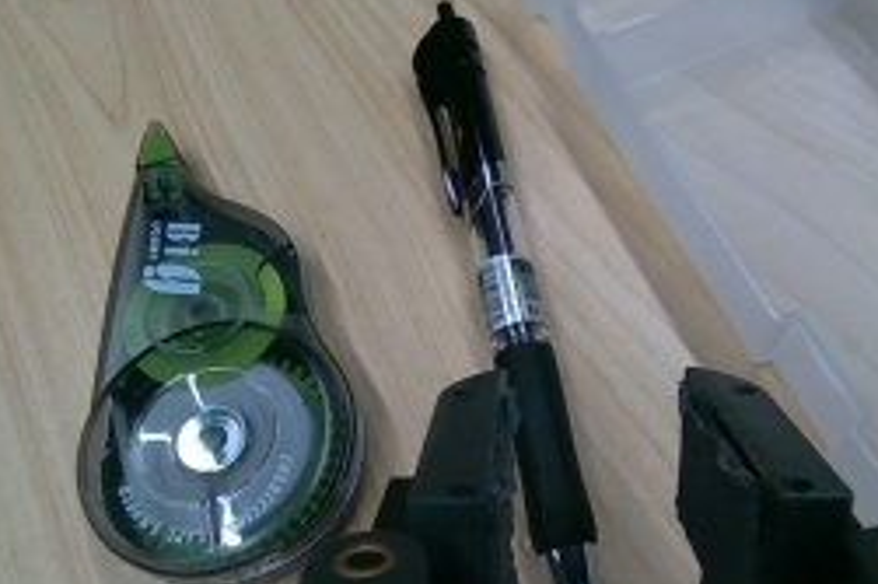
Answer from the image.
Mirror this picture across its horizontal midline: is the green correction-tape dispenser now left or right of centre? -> left
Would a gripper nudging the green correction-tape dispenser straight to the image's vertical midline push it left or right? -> right
